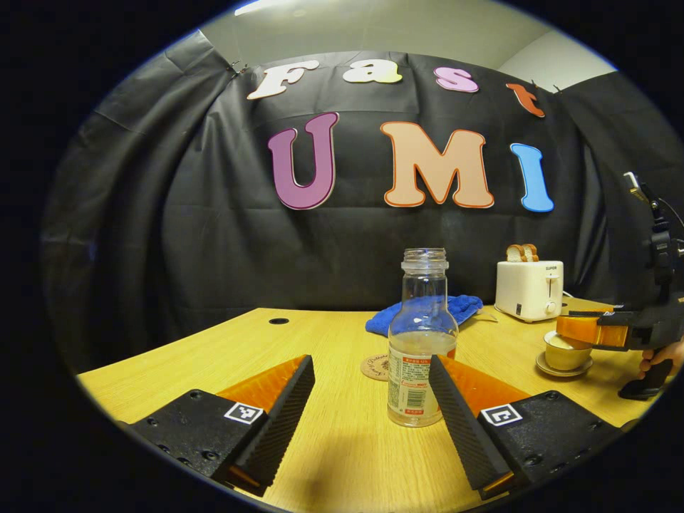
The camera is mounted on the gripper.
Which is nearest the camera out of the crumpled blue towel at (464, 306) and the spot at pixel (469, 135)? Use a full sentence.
Of the crumpled blue towel at (464, 306) and the spot at pixel (469, 135), nearest the camera position is the crumpled blue towel at (464, 306).
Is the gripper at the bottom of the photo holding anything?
No, its jaws are open and nothing is gripped between them.
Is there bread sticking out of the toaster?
Yes, there is.
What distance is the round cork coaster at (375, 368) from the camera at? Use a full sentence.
The z-distance from the camera to the round cork coaster at (375, 368) is 29.6 cm.
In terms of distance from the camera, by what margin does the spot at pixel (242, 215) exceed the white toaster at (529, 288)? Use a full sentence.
The difference in camera distance, the spot at pixel (242, 215) minus the white toaster at (529, 288), is 29.2 cm.
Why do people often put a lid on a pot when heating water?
To make it boil faster.
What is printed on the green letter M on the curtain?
The big M isn't green; it is a peach or light orange color, and no print is visible on it.
